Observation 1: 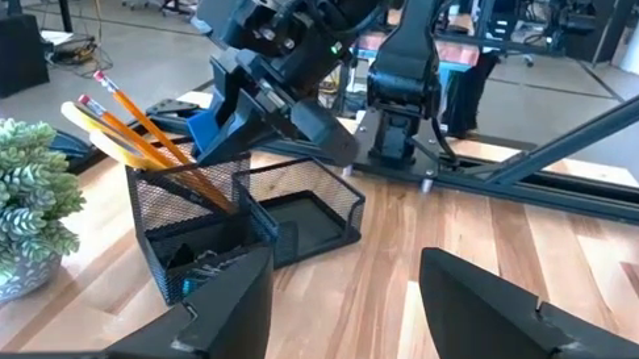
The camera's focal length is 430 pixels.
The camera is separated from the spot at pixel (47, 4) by 13.2 feet.
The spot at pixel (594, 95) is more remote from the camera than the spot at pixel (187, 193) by 11.7 feet.
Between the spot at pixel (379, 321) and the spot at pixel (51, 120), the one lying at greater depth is the spot at pixel (51, 120).
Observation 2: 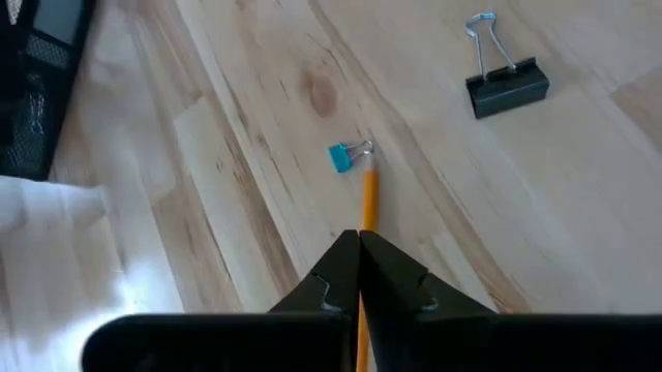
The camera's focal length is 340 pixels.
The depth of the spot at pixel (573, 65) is 0.5 feet.
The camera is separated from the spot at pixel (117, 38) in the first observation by 13.9 feet.
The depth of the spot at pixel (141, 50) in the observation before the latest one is 12.9 feet.
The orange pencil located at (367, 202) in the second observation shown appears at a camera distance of 0.6 feet.
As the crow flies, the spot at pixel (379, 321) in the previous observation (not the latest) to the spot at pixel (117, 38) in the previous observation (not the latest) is 15.2 feet.
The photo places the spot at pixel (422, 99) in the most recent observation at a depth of 0.6 feet.
